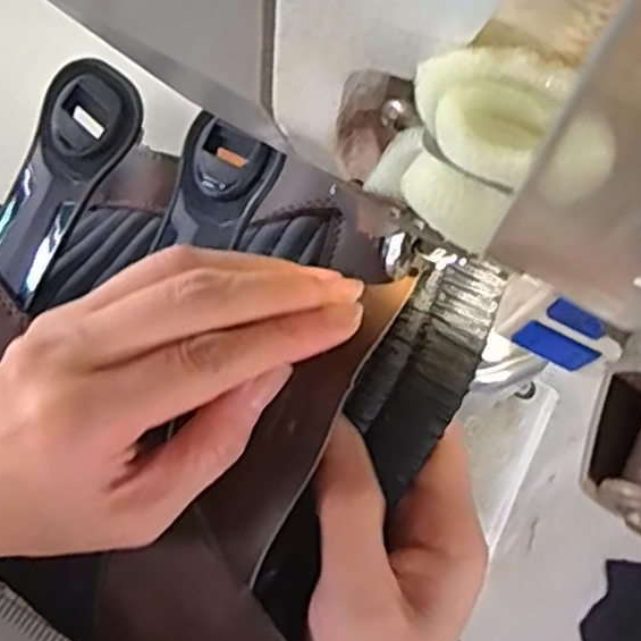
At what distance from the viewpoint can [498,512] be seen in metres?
0.408

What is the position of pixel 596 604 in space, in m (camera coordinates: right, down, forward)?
(0.135, 0.140, 0.404)

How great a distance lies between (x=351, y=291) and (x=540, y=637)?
0.260 metres

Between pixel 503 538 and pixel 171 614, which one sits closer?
pixel 171 614

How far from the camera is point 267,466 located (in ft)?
0.760

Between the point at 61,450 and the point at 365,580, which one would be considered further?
the point at 365,580

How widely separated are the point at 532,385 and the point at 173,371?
26.9cm

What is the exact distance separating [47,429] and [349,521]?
0.089 m

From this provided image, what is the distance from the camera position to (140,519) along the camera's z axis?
0.217 m

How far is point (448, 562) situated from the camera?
0.234m

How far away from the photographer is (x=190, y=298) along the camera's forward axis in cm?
20.4

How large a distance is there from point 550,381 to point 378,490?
23.3 centimetres

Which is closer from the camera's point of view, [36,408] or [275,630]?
[36,408]

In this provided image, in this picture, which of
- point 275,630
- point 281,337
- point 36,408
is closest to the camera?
point 36,408

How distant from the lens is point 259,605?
0.237 m

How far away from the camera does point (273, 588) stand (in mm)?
236

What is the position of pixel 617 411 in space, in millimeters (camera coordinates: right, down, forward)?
(39, 12, 107)

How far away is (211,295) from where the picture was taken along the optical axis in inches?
8.09

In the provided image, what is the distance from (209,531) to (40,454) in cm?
6.5

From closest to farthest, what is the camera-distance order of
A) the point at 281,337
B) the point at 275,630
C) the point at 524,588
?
the point at 281,337
the point at 275,630
the point at 524,588

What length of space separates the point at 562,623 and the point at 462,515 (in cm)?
20.6

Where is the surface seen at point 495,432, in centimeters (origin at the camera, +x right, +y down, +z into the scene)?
(8.9, 5.7, 41.3)

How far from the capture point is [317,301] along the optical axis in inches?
8.69
